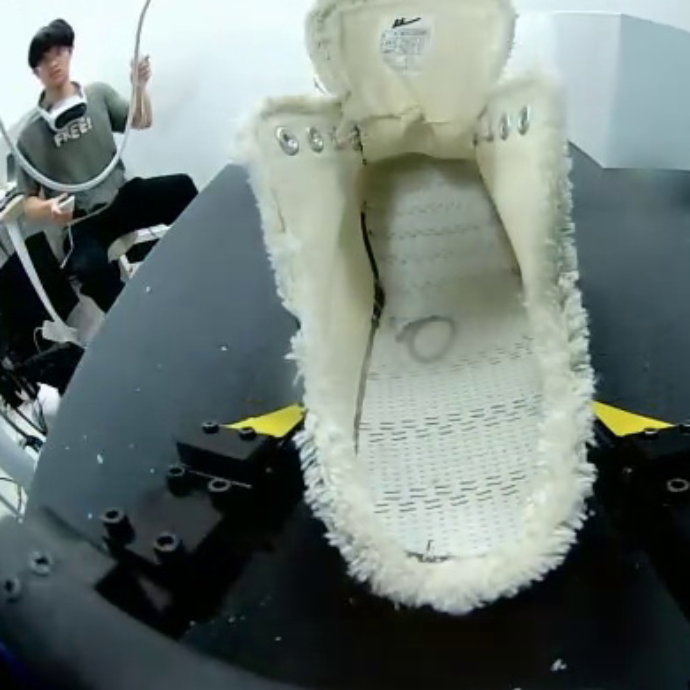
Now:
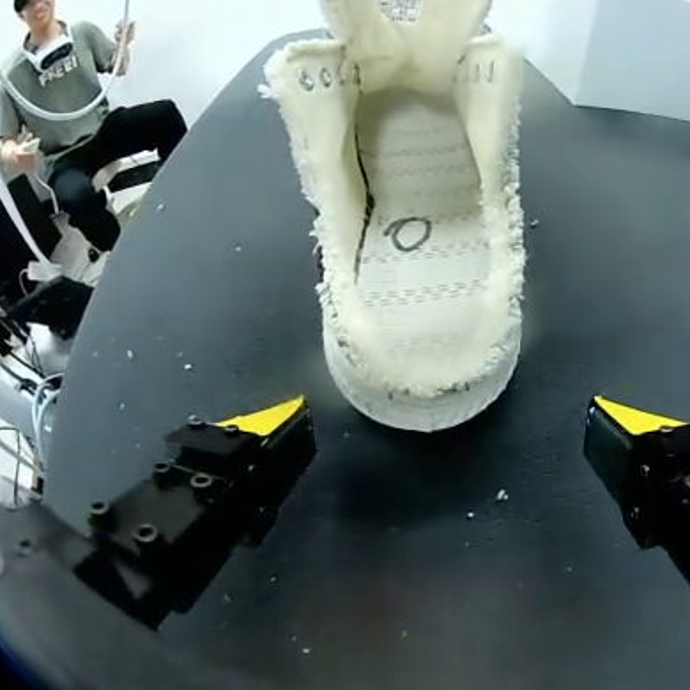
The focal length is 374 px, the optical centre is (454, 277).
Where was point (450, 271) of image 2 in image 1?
[484, 389]
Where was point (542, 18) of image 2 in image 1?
[558, 76]
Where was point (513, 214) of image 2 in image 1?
[574, 319]
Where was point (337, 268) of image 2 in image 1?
[324, 409]
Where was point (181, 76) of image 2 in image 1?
[196, 151]
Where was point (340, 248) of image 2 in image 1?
[330, 378]
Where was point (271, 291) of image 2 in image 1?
[259, 407]
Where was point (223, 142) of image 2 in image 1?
[220, 221]
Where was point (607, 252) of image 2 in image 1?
[669, 338]
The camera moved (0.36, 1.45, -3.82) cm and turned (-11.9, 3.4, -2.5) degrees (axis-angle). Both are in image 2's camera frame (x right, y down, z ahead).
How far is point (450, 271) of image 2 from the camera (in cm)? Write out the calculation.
Same point in image 1: (484, 389)
Lens distortion: small
Without the rotation = (484, 389) rotated by (11.9, -3.4, 2.5) degrees = (458, 309)
Parallax in y = 309 - 271 = 38 px
Pixels from centre = 309 - 277 = 32 px
Depth = (focal length * move down - pixels from centre * move ahead) / parallax = (374 * 1.45 - 32 * (-3.82)) / 38 = (542.3 - (-122.24)) / 38 = 664.54 / 38 = 17.5 cm
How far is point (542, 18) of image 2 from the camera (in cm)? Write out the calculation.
Same point in image 1: (558, 76)
Lens distortion: too large to triangulate
Estimated depth: about 34.4 cm
